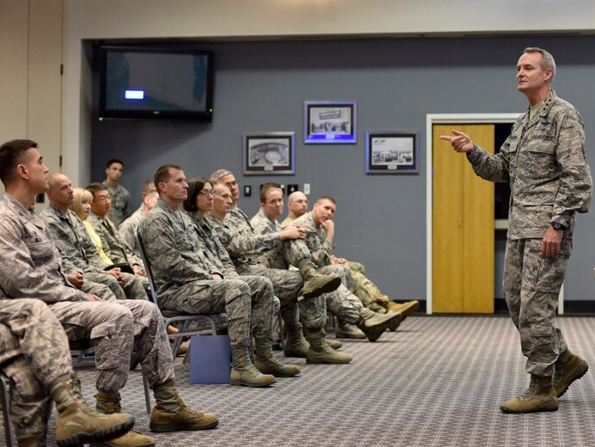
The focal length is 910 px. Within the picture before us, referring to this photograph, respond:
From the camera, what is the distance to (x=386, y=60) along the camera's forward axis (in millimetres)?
9620

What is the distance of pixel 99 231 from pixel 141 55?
3531mm

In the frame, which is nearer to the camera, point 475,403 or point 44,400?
point 44,400

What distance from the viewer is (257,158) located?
971cm

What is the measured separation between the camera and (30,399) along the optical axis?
2.72 metres

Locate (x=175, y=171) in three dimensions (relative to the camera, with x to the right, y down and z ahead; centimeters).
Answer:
(-62, -27, 468)

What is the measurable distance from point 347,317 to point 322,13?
3.83 m

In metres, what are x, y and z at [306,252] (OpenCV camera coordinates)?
(0.06, 0.18, 5.57)

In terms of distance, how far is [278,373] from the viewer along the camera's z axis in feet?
16.3

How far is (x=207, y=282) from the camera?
4596 millimetres

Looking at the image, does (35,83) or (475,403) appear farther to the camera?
(35,83)

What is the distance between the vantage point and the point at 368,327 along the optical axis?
22.3 ft

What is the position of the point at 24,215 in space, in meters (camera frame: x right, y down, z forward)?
(-0.94, -0.03, 3.14)

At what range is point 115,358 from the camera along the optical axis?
3.06m

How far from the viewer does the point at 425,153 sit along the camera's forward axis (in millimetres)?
9548

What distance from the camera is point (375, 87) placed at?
379 inches

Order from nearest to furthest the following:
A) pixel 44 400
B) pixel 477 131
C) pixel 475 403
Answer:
1. pixel 44 400
2. pixel 475 403
3. pixel 477 131

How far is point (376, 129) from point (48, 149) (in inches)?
136

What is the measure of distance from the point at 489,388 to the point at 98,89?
6.68 meters

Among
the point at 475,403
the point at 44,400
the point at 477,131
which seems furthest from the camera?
the point at 477,131

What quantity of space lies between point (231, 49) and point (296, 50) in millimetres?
701

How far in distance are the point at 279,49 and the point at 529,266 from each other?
6.29 m
